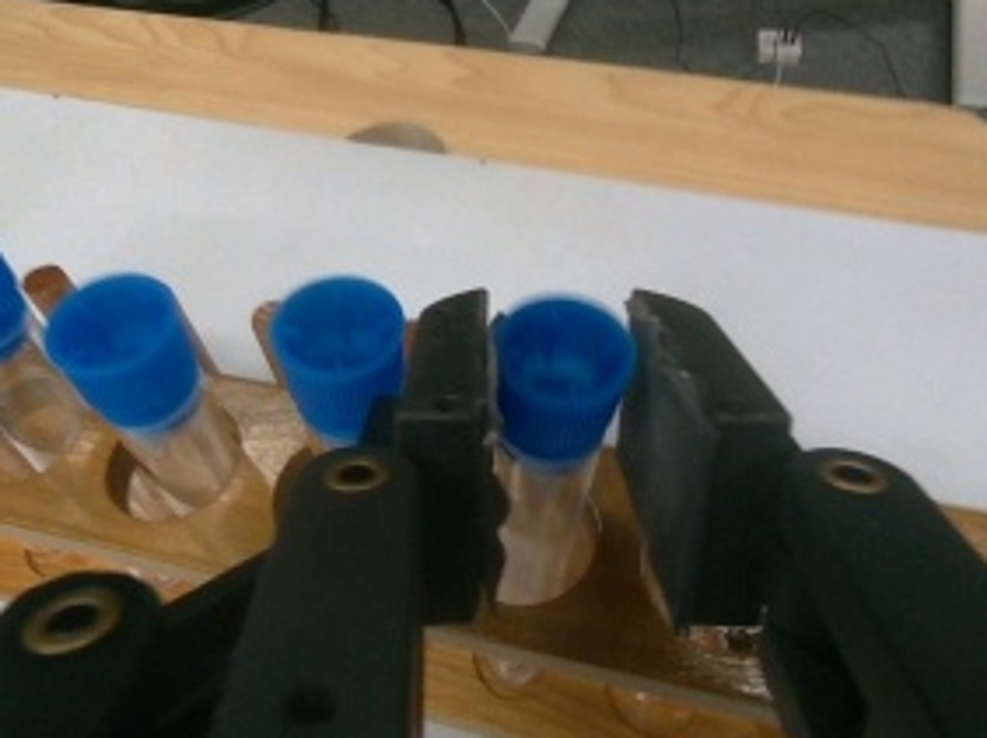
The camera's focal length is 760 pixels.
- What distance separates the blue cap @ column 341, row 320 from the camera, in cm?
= 8.2
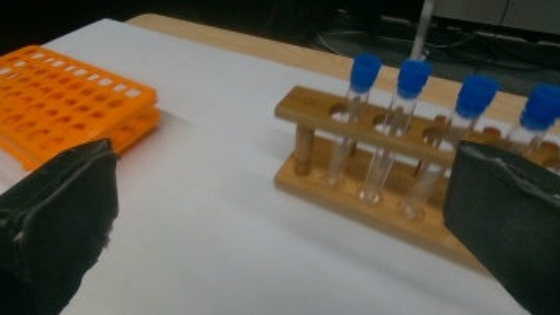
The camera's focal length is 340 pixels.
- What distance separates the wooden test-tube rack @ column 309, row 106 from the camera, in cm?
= 23.8
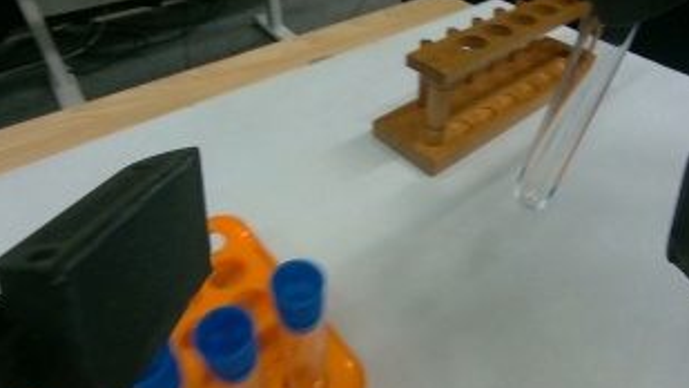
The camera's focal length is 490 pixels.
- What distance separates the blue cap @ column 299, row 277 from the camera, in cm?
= 14.4
